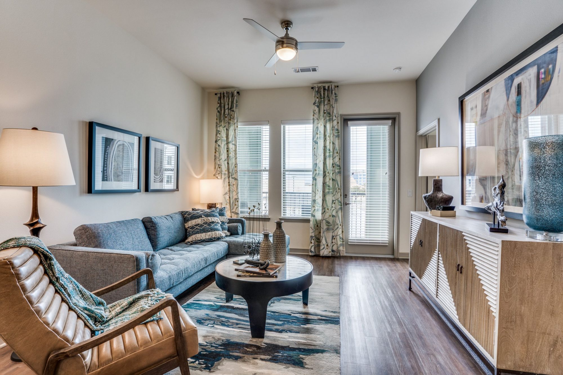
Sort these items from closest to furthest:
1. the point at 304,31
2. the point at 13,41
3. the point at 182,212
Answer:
the point at 13,41
the point at 304,31
the point at 182,212

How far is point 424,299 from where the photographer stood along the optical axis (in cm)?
300

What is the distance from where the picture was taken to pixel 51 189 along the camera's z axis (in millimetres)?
2391

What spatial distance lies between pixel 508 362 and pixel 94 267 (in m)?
2.74

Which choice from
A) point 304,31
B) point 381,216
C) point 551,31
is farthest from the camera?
point 381,216

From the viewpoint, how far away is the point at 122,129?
3.18m

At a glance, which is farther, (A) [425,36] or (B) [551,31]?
(A) [425,36]

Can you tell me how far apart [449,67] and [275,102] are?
8.89ft

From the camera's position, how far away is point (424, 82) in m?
4.28

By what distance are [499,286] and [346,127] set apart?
3754 mm

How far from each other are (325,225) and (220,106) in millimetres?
2804

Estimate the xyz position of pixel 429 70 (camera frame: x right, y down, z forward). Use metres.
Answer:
(2.06, -1.63, 4.01)

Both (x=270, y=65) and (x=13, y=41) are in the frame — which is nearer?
(x=13, y=41)

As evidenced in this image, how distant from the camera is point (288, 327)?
234 cm

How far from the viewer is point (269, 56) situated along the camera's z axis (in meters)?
3.87

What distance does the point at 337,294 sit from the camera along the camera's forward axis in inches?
122

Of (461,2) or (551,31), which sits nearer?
(551,31)

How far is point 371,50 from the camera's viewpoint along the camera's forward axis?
12.0 ft

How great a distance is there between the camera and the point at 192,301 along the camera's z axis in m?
2.83

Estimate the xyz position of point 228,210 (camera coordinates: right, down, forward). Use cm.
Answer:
(-95, 41, 514)

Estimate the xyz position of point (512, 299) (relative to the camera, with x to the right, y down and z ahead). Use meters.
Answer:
(1.25, 0.60, 1.56)

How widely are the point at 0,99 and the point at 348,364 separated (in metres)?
3.01

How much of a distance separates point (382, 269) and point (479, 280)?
2.36 metres
